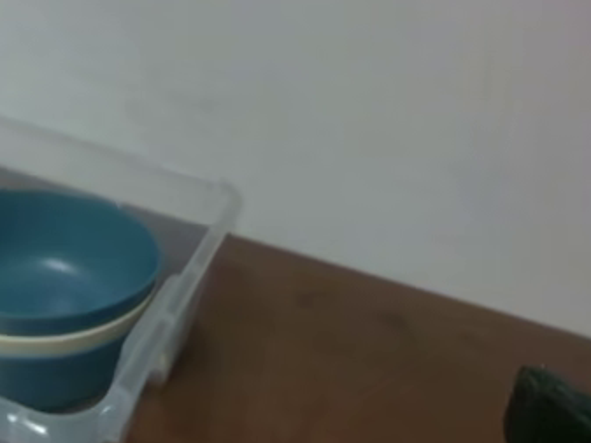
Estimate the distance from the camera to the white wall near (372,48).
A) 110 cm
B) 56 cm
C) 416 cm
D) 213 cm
B
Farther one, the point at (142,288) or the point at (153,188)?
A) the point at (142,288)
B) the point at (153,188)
B
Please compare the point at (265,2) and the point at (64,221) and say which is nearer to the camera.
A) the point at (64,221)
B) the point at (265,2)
A
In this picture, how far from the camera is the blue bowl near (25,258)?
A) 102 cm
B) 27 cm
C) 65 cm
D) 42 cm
D
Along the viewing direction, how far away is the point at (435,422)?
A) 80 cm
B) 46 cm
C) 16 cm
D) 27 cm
B
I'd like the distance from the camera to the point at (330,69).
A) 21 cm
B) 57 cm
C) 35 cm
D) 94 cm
B
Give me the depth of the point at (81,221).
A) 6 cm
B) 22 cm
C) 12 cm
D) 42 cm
D
